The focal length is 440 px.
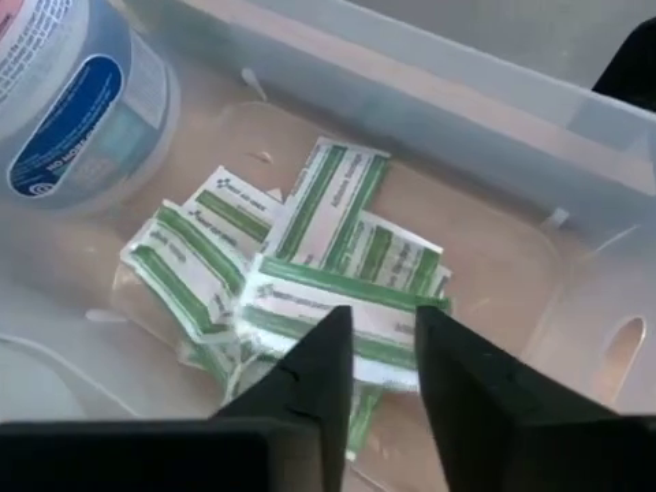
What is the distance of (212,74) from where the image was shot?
0.687 ft

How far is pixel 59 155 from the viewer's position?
166 millimetres

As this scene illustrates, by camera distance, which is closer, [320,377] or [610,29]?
[320,377]

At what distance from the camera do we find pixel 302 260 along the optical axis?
6.85 inches

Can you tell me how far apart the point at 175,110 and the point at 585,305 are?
195 mm

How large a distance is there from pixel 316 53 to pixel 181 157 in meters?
0.08

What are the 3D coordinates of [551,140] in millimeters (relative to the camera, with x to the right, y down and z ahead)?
(75, -36, 145)

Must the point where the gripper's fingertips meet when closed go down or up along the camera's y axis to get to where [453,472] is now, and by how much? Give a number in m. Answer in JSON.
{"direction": "down", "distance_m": 0.023}

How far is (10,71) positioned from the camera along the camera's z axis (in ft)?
0.45

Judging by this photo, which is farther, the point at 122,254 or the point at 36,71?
the point at 122,254

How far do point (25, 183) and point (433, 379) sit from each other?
0.16 metres

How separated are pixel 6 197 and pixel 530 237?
19.0 centimetres

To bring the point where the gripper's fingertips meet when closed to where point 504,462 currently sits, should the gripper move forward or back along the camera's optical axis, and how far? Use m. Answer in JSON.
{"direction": "back", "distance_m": 0.050}

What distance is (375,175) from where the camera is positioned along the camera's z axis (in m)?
0.19

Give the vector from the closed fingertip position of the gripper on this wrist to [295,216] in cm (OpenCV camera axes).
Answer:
(-2.8, -3.0, 7.4)

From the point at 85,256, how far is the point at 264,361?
10.7 cm

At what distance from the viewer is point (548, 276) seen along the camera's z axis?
16.4 cm

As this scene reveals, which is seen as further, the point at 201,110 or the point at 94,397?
the point at 201,110

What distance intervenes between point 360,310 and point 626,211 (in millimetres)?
99

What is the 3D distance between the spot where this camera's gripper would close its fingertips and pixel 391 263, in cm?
5.7

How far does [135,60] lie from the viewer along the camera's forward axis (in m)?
0.18

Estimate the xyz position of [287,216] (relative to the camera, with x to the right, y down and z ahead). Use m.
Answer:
(-0.016, -0.012, 0.183)

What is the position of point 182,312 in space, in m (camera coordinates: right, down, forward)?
(-0.059, 0.027, 0.181)

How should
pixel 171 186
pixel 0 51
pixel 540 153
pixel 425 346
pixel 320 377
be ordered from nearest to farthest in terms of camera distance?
pixel 320 377
pixel 425 346
pixel 0 51
pixel 540 153
pixel 171 186

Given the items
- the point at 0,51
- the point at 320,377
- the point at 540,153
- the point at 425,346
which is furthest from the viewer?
the point at 540,153

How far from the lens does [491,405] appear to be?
0.06 m

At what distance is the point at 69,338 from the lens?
0.657ft
